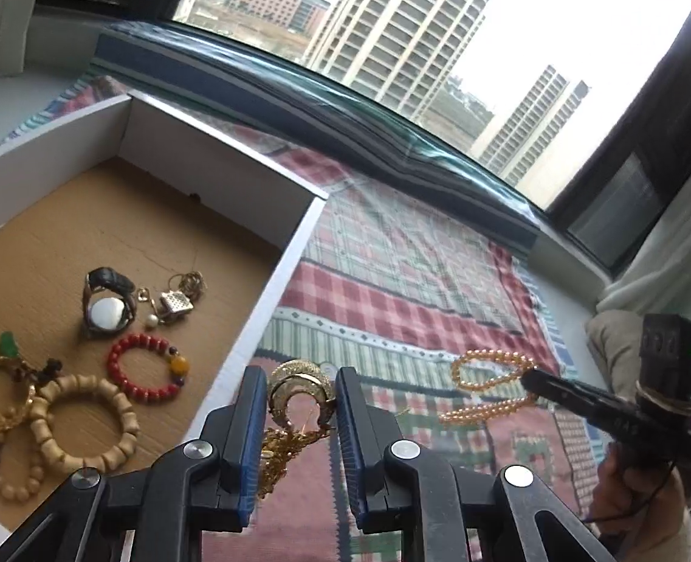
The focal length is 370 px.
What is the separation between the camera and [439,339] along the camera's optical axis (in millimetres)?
553

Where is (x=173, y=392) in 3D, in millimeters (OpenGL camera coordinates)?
(-144, -96, -285)

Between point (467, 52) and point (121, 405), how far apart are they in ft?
3.228

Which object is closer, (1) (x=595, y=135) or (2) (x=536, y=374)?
(2) (x=536, y=374)

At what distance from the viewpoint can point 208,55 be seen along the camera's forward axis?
58.7cm

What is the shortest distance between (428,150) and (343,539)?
78.3 cm

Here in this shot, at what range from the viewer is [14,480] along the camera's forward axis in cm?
15.9

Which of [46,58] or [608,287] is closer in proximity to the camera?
[46,58]

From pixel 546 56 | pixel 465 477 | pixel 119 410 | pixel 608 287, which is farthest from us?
pixel 608 287

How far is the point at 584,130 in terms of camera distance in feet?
3.131

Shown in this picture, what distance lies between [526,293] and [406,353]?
54.0cm

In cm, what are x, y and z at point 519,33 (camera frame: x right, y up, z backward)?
(47.4, 62.9, -74.2)

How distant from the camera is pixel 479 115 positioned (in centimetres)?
90.4

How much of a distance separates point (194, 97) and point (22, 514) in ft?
2.351

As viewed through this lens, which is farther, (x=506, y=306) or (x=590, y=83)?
(x=590, y=83)

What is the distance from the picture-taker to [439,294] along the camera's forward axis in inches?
25.21

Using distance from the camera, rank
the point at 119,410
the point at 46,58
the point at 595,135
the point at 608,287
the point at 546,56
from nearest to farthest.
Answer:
the point at 119,410
the point at 46,58
the point at 546,56
the point at 595,135
the point at 608,287

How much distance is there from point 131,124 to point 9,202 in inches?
8.12

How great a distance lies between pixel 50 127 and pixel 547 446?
82.6 cm

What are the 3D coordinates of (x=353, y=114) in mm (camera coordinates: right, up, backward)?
(24, 345, -726)

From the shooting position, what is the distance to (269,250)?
482 mm

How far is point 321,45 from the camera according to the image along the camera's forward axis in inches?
29.15

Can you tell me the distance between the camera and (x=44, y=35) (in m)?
0.453
